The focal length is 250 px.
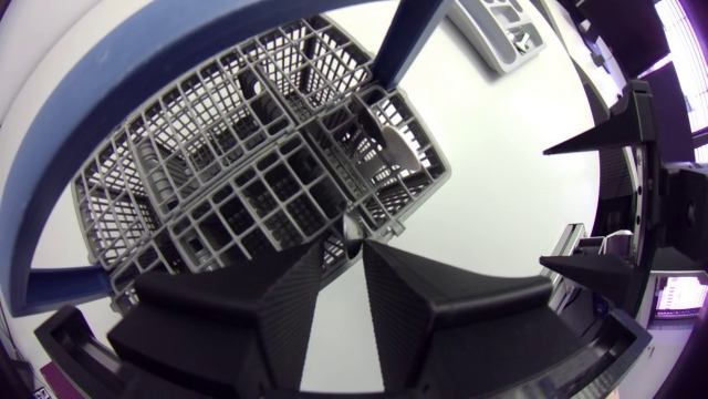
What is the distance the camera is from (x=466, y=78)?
319 mm

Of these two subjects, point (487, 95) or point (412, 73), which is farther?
point (487, 95)

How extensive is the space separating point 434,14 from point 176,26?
87mm

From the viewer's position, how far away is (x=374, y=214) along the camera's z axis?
140 mm

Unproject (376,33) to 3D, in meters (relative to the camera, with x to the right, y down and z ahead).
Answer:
(0.045, -0.200, 0.298)

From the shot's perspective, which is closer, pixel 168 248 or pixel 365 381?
pixel 168 248

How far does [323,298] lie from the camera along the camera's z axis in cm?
23.0

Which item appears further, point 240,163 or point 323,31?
point 323,31

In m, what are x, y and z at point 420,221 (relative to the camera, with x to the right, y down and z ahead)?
(0.085, 0.044, 0.265)

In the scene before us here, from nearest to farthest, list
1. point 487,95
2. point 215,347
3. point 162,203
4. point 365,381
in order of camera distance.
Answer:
point 215,347, point 162,203, point 365,381, point 487,95

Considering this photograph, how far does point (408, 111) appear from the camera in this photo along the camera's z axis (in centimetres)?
14.7

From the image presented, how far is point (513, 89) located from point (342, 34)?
1.190 feet

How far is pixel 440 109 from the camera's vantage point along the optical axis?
0.296 m

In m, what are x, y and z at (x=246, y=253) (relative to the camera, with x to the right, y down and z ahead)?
(-0.048, 0.035, 0.113)

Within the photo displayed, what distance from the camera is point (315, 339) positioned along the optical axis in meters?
0.221

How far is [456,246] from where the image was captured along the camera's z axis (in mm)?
269

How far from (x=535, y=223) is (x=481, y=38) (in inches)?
11.82

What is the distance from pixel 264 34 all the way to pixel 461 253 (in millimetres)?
295

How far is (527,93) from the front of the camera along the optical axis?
353mm

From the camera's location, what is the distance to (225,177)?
0.117 meters

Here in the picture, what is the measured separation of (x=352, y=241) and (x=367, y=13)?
331mm

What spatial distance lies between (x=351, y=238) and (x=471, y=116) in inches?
11.27

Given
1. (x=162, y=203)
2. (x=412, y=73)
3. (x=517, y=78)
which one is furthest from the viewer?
(x=517, y=78)
